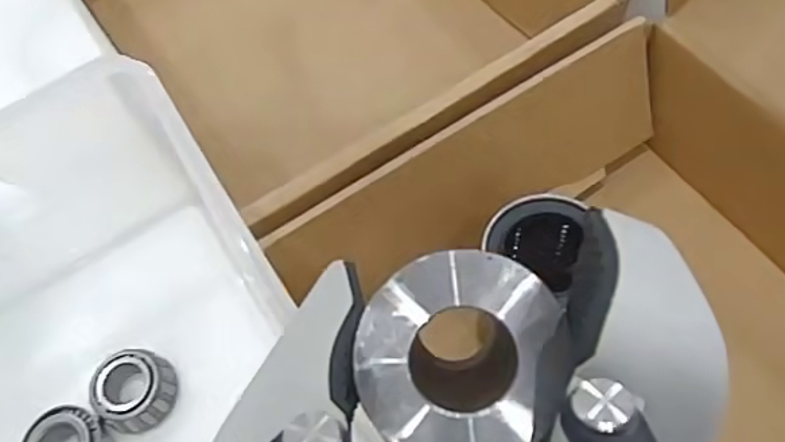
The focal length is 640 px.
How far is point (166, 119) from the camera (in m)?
0.256
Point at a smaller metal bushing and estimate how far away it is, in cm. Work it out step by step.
Pixel: (136, 388)
Opposite edges: (108, 425), (159, 356)
Size in the image = √((159 − 108)² + (425 − 356)²) = 86 px
Real size ≈ 3.7 cm
Depth = focal length × real size ÷ size in the image = 640 × 3.7 ÷ 86 = 27.5 cm
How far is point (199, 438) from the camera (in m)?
0.291
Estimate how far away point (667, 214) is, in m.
0.316
